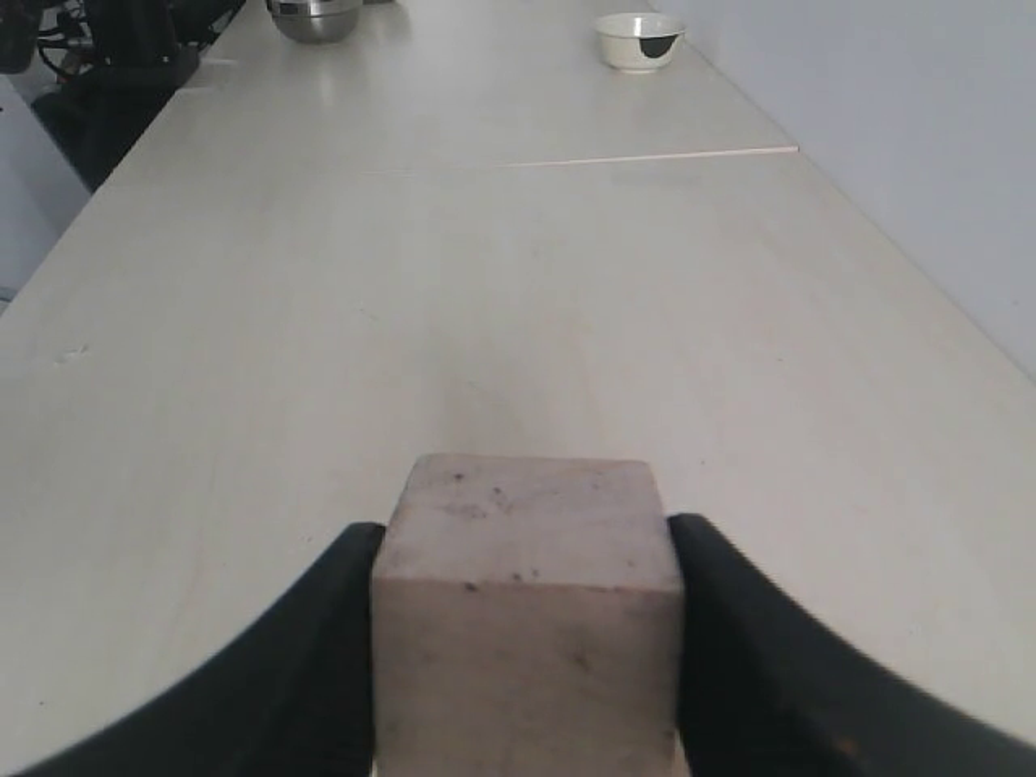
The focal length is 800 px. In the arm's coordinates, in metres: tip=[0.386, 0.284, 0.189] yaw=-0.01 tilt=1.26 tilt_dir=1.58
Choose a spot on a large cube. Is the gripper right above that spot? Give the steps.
Large cube: pixel (526, 594)
Going straight down, the gripper lands at: (525, 580)
Error right in the image ≈ 0.000 m
Error up in the image ≈ -0.014 m
Image right, in the arm's axes = (cos(yaw), sin(yaw)) = (cos(-0.01), sin(-0.01)) = (1.000, -0.010)
Image up, in the arm's axes = (-sin(yaw), cos(yaw)) = (0.010, 1.000)
Move = error right × image right + error up × image up = 0.000 × (1.000, -0.010) + (-0.014) × (0.010, 1.000) = (0.000, -0.014) m
Goal = tip + move = (0.386, 0.284) + (0.000, -0.014) = (0.386, 0.270) m
Distance to move = √(0.000² + (-0.014)²) = 0.014 m
Lined up (within 0.02 m)? 0.014 < 0.02, so yes
